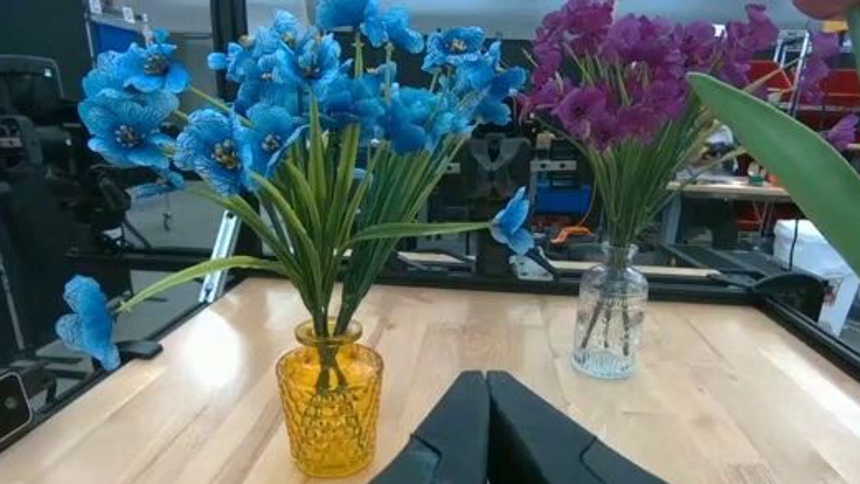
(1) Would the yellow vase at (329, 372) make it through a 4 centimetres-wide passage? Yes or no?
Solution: no
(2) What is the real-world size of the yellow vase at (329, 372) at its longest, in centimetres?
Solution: 9.7 centimetres
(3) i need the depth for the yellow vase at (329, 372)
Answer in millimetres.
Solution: 346 millimetres
